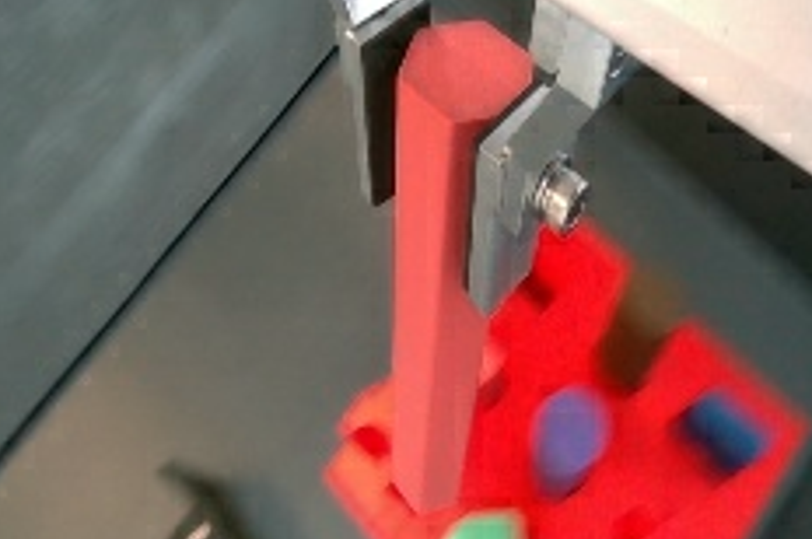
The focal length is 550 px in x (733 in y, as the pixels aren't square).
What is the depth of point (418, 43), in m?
0.13
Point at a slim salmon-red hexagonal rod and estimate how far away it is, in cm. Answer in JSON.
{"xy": [456, 82], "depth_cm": 12.1}
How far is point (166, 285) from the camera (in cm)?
52.1
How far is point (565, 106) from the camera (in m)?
0.11
